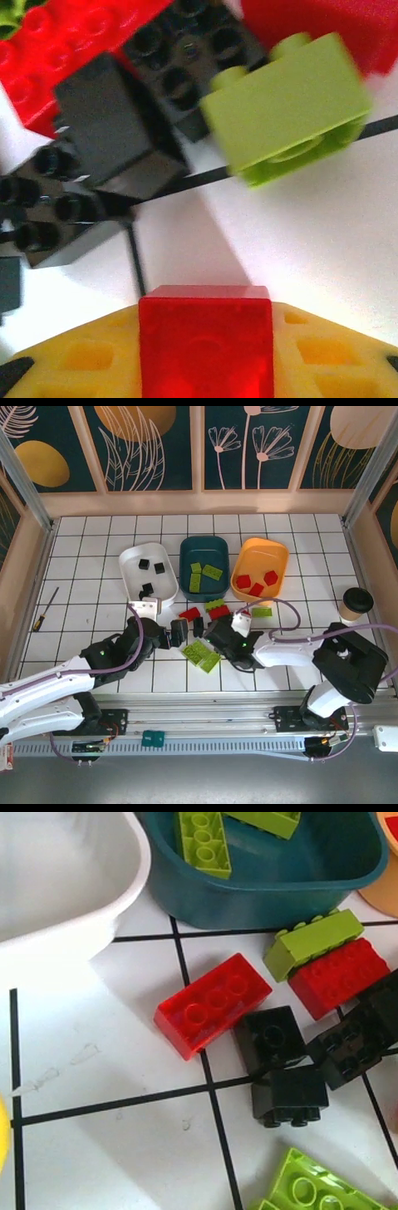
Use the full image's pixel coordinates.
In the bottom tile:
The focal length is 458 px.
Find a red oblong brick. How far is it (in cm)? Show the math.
Position in the image: (212, 1002)
Edges: (166, 1038), (255, 970)
Apparent span = √((255 − 166)² + (1038 − 970)²) = 112 px
True span ≈ 6.6 cm
Depth = focal length × true span ÷ apparent span = 458 × 6.6 ÷ 112 = 27.0 cm
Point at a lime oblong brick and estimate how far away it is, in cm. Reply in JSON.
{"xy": [311, 943], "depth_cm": 29.0}
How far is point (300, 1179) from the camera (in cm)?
22.9
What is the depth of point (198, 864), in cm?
31.2
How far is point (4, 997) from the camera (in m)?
0.25
